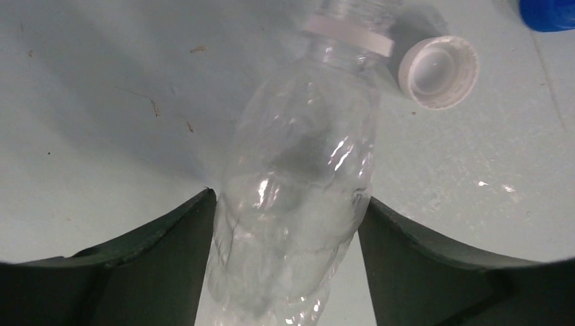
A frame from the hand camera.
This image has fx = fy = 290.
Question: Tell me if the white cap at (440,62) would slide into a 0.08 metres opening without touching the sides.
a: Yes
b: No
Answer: a

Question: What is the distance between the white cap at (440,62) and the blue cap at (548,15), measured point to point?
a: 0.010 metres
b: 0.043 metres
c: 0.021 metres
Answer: b

